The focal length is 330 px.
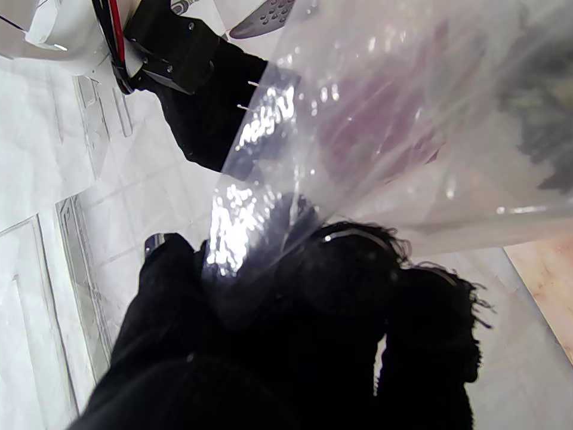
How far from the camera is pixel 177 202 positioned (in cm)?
56.2

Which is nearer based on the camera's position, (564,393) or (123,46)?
(123,46)

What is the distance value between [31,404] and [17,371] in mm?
66

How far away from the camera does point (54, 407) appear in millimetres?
526

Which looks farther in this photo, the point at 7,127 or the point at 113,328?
the point at 7,127

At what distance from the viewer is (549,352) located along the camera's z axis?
45.7cm

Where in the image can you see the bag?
(415, 119)

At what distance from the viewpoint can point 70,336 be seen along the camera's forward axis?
0.55 meters

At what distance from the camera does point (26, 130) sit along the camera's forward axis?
63.9cm

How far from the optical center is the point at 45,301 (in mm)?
566

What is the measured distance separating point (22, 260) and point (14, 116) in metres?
0.31

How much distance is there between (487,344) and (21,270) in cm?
80.4

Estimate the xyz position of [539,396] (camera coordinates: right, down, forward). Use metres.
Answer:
(0.331, 0.239, 0.445)

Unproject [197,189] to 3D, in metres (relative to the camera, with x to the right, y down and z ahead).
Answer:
(-0.156, -0.044, 0.560)

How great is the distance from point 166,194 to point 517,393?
23.65 inches

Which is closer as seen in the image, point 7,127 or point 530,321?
point 530,321

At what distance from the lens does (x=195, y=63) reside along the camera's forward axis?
0.686ft

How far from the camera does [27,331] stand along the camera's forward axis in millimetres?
560
